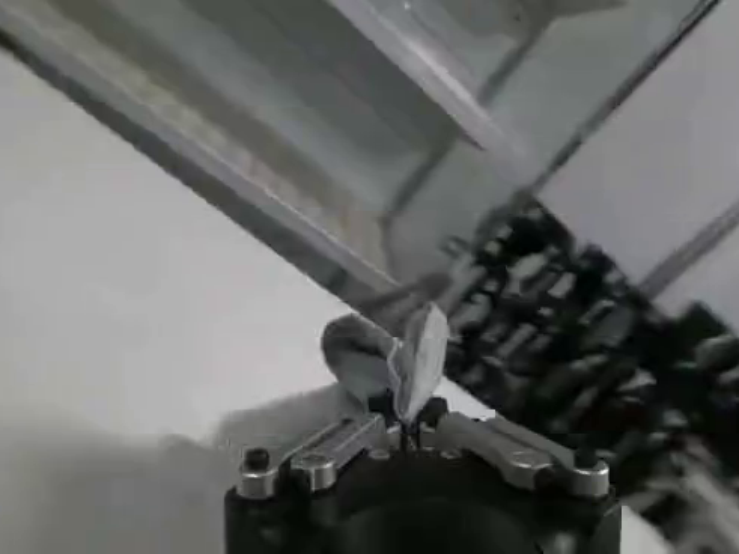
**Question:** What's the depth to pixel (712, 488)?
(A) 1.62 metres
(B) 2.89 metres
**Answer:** A

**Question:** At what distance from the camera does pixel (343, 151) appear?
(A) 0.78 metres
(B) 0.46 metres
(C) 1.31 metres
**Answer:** C

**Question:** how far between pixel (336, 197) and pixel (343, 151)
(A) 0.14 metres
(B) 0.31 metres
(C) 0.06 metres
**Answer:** A

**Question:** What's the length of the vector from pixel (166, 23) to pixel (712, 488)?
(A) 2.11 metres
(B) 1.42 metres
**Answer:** A

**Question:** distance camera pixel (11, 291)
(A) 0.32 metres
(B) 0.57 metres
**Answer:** A

